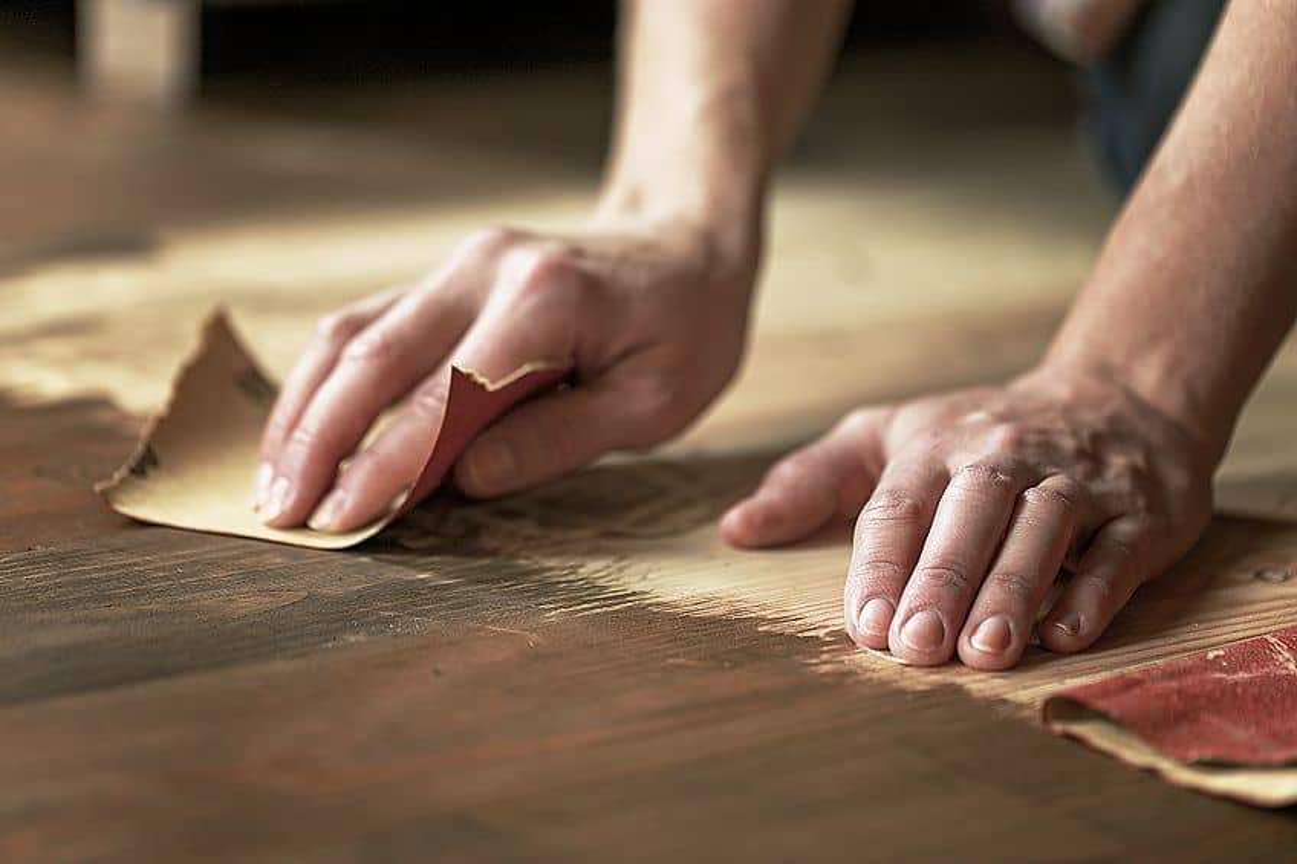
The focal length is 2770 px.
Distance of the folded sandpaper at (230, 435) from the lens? About 0.777 m.
